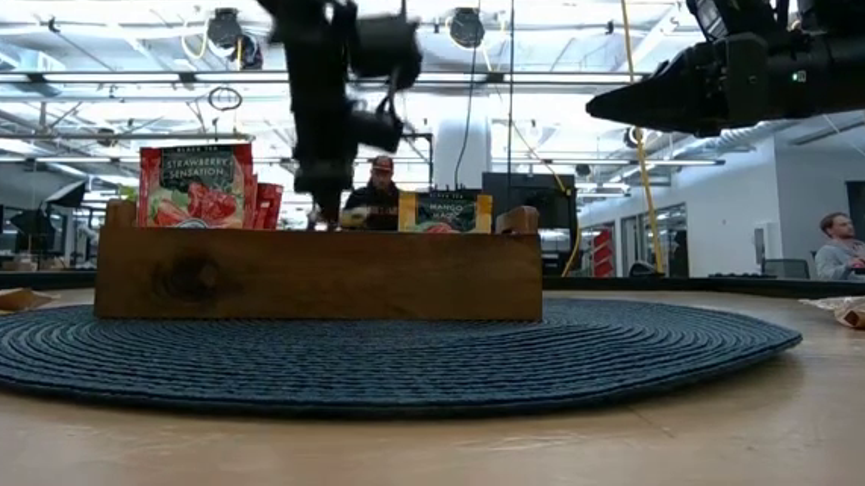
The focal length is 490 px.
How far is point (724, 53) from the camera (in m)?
0.29
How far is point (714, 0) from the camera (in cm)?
34.7
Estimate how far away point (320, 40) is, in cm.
46.5
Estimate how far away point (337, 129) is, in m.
0.50
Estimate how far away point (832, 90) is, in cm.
33.1
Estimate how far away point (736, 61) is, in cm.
28.6
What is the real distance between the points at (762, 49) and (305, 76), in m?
0.36
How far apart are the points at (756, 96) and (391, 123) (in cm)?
32.5
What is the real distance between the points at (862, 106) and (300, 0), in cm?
45.3
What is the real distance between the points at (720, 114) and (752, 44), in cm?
4.1
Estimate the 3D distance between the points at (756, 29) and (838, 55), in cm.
9.5
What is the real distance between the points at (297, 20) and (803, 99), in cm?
42.6
